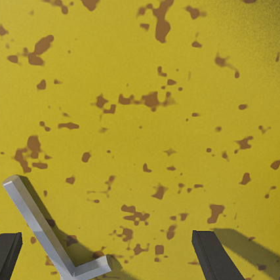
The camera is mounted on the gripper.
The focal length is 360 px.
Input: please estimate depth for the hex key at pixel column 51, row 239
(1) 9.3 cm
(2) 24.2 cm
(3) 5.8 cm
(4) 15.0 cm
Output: 4
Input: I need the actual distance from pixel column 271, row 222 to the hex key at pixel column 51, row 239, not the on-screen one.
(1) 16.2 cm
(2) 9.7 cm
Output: 2
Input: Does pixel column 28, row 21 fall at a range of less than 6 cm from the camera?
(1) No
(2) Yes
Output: 1
